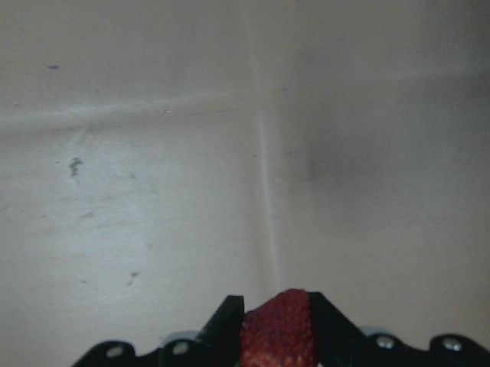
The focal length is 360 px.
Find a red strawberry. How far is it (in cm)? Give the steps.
Location: (276, 334)
Endpoints: (242, 328), (311, 328)
Span in the image = 311 - 242 = 69 px
Real span ≈ 2.4 cm
Depth = focal length * real span / span in the image = 360 * 2.4 / 69 = 12.5 cm
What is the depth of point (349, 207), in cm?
22.2
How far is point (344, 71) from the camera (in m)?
0.204
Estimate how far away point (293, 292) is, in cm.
14.0
